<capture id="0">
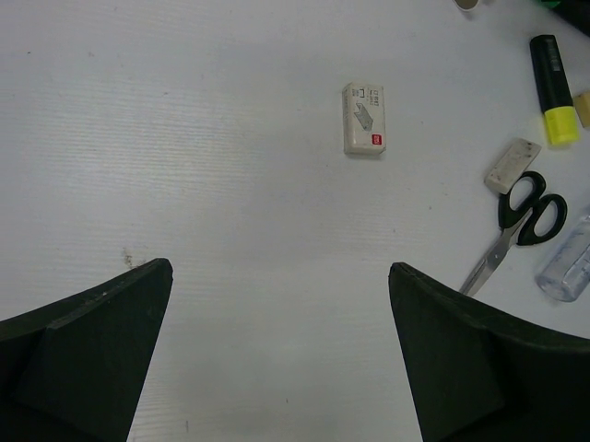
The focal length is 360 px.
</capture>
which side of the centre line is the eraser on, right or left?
right
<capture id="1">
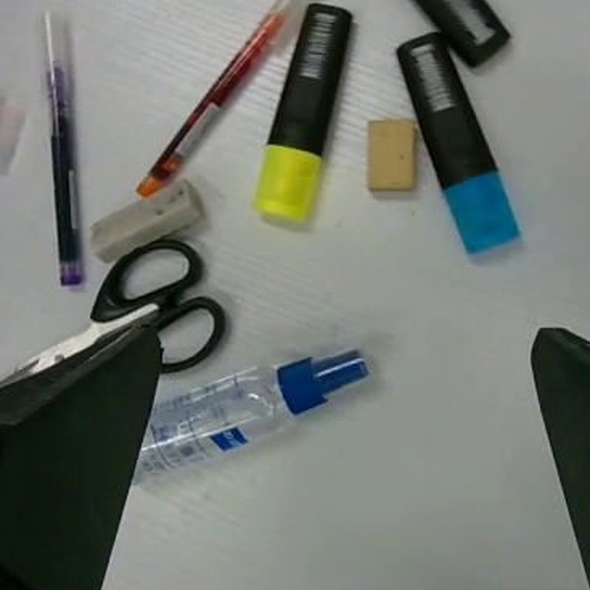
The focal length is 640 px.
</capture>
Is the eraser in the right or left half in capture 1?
left
